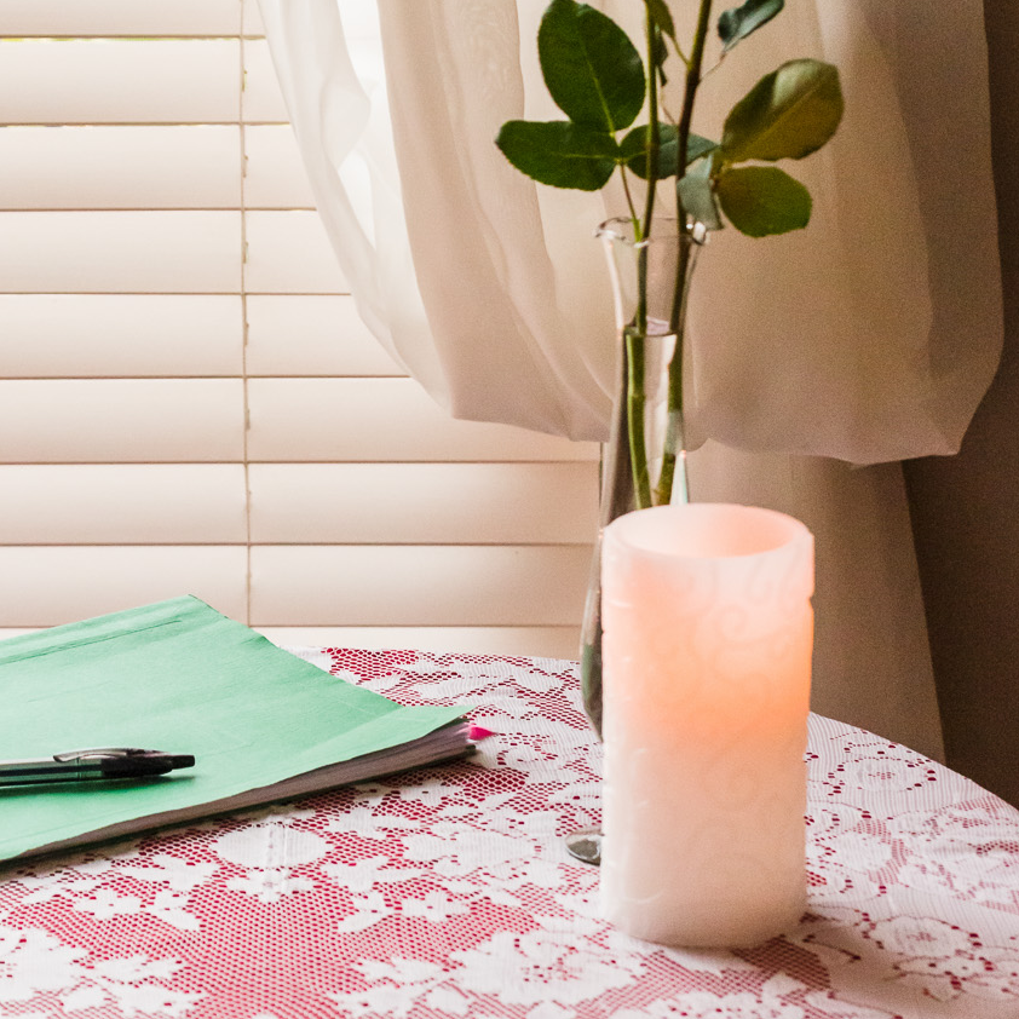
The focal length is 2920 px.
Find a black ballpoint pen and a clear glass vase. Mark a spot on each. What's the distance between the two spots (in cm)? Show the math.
Black ballpoint pen: pixel (15, 773), depth ≈ 114.4 cm
Clear glass vase: pixel (642, 393), depth ≈ 107.1 cm
Offset across the image ≈ 27.8 cm
Depth offset = 114.4 - 107.1 = 7.3 cm
Straight-line distance = √(offset across the image² + depth offset²) = √(27.8² + 7.3²) = 28.7 cm
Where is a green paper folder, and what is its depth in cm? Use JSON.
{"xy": [40, 717], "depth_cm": 121.4}
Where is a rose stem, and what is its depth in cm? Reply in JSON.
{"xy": [681, 161], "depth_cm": 106.1}
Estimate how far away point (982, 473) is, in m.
1.557
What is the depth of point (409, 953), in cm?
102.6
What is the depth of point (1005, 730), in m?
1.582
